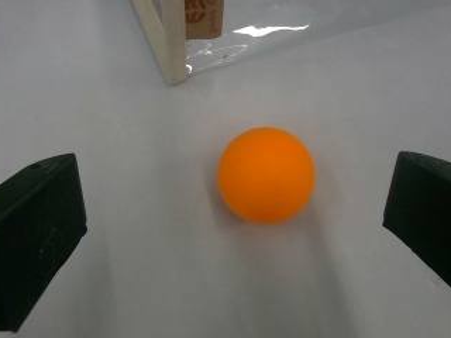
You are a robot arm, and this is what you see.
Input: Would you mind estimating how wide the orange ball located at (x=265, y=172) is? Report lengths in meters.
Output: 0.038 meters
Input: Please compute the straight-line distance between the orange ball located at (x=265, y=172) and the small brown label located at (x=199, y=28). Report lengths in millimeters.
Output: 75 millimeters
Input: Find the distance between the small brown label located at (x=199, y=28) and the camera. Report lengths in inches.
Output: 5.5 inches
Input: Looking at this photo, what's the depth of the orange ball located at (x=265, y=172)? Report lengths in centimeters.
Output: 11.6 centimeters
